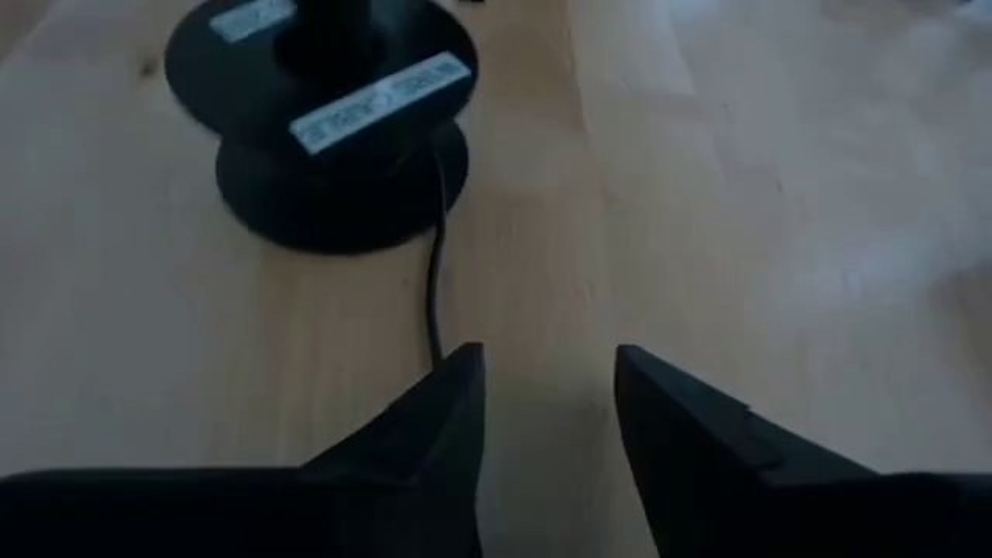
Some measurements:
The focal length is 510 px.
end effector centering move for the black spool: 50 mm left and 31 mm up
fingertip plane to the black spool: 30 mm
